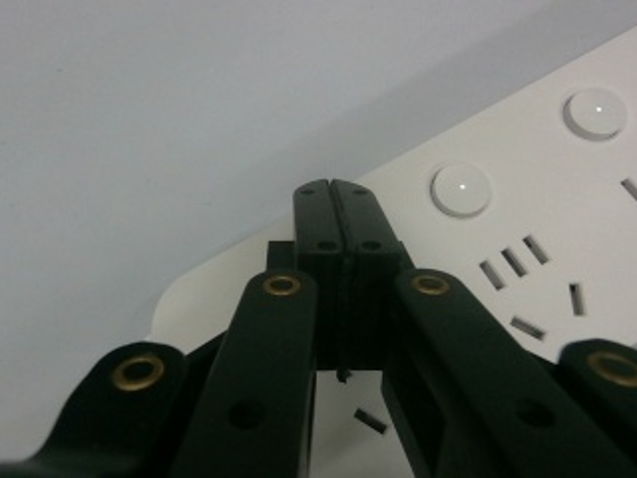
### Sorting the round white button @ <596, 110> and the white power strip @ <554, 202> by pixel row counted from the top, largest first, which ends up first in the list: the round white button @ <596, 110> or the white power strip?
The white power strip

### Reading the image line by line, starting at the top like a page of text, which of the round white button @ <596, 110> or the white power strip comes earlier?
The round white button

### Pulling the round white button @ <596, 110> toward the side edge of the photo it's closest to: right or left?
Right

